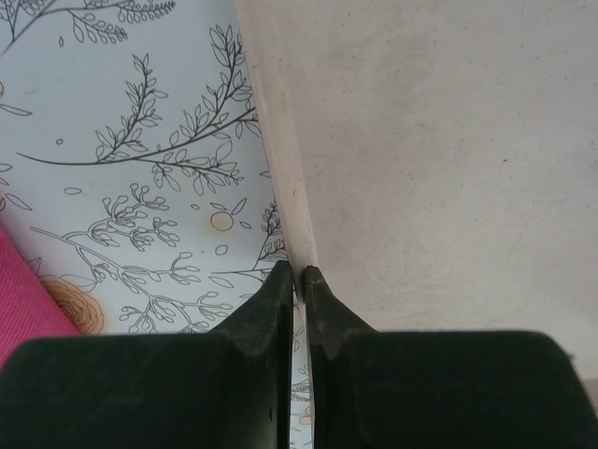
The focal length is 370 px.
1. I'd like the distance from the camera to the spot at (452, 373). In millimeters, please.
31
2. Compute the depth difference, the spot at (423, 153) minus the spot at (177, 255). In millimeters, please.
-37
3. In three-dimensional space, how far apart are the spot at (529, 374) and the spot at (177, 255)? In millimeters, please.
143
